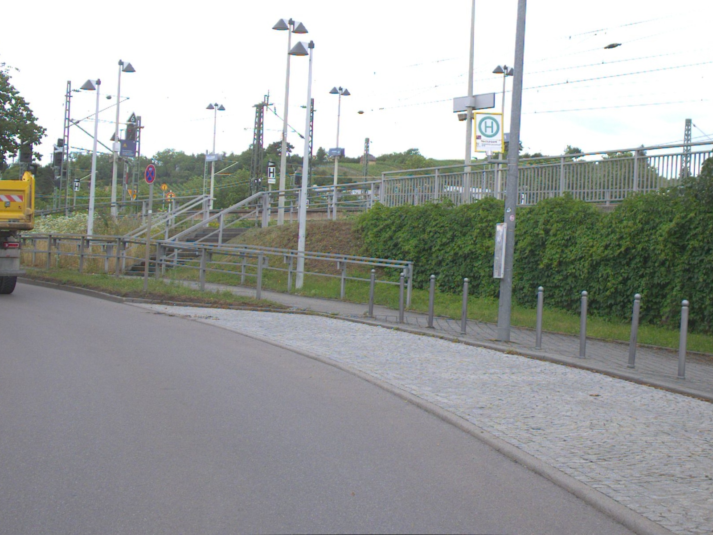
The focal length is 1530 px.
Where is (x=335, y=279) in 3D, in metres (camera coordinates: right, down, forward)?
(-0.51, 0.30, 37.82)

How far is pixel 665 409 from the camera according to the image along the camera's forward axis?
14.0 meters

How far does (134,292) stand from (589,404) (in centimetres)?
1953

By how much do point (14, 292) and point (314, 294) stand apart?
273 inches

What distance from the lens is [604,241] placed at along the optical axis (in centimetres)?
3242

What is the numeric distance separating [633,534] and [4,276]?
2695 centimetres

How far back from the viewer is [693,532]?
26.1 feet

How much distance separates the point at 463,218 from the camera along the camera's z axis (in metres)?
36.7

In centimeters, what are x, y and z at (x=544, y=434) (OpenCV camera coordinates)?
(150, 132, 1215)

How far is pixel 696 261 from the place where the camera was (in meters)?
30.4

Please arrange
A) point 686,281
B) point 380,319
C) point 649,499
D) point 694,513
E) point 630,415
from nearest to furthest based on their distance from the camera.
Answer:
1. point 694,513
2. point 649,499
3. point 630,415
4. point 380,319
5. point 686,281

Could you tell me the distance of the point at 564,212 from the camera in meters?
33.7

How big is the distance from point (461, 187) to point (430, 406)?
2408 cm

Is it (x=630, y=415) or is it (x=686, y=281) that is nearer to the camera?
(x=630, y=415)

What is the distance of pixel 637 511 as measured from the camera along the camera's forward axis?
28.3 feet

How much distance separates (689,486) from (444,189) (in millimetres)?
29178

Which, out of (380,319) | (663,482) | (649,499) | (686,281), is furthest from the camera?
(686,281)

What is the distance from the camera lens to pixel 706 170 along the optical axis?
102 feet

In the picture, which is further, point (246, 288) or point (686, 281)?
point (246, 288)

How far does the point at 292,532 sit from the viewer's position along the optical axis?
26.4 ft

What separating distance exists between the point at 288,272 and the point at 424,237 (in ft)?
12.1

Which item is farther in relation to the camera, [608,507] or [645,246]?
[645,246]

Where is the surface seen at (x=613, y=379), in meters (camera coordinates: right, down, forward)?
(2.91, 1.26, 17.32)
